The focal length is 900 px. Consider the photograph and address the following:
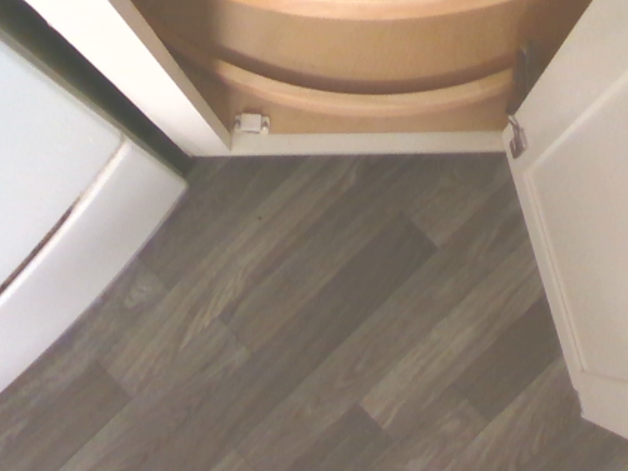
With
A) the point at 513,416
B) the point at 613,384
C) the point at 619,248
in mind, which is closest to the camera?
the point at 619,248

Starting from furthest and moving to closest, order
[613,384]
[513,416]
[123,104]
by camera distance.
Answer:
[513,416] → [123,104] → [613,384]

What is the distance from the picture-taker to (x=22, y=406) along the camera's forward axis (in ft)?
3.687

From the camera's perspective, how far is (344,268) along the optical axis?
1.106 metres

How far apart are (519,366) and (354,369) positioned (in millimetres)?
200

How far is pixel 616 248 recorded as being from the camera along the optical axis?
703mm

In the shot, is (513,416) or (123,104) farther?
(513,416)

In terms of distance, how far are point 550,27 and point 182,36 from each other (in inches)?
15.31

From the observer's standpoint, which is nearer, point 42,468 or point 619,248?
point 619,248

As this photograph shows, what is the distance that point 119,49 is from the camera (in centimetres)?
67.3

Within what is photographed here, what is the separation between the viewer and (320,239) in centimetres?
111.0

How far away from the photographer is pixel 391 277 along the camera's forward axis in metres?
1.101

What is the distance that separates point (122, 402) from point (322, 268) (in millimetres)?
296

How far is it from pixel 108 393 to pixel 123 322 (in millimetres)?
89

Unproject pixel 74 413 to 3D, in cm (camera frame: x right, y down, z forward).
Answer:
(-29.5, 22.1, 111.8)

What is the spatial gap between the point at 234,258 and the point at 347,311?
0.507 ft

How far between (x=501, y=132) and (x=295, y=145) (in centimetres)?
23.7

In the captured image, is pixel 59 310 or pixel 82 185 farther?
pixel 59 310

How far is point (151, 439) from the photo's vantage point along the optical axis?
3.639 ft

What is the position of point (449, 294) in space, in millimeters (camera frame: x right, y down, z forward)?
(166, 72, 1094)

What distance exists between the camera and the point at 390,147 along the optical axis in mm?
1036

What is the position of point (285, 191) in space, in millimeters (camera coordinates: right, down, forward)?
(-36, -54, 1117)

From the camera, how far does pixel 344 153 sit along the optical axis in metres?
1.041
